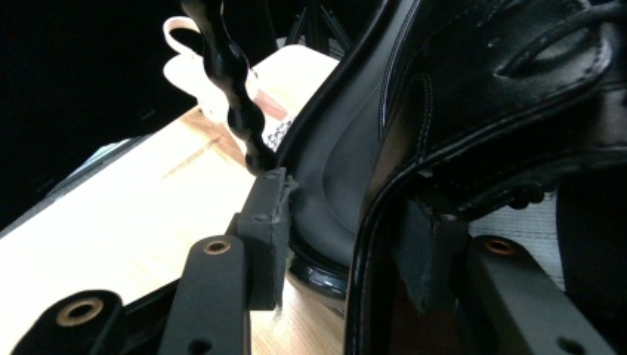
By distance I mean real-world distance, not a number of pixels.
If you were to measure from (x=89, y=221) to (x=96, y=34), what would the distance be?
2.639 feet

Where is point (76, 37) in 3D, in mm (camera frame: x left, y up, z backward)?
(640, 382, -864)

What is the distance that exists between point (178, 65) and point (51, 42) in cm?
74.2

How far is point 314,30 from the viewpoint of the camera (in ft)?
4.13

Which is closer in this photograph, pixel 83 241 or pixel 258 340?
pixel 258 340

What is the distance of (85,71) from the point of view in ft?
3.02

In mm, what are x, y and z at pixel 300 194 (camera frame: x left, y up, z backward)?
(6, -9, -182)

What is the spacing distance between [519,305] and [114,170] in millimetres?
414

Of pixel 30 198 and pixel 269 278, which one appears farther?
pixel 30 198

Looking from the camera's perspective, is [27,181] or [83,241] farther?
[27,181]

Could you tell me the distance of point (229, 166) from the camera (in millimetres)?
356

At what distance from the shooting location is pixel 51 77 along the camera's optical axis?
87.1 centimetres

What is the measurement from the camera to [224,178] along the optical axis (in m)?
0.35

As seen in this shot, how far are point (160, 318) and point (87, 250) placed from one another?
311mm

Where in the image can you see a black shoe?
(518,89)

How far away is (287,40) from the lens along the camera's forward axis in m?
1.31

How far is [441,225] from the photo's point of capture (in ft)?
0.24

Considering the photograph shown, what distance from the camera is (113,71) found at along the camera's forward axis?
3.188 ft
